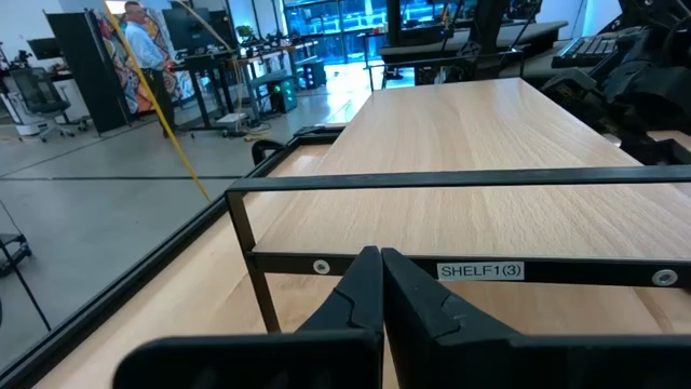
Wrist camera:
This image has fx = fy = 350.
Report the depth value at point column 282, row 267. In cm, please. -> About 16.6cm.
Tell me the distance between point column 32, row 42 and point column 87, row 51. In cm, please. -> About 63.6cm.
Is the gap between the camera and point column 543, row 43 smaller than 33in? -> no
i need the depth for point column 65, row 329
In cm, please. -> The camera is 33.7cm from point column 65, row 329.
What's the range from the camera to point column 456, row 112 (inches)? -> 13.4in or so.
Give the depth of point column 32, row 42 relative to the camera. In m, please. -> About 4.492m.
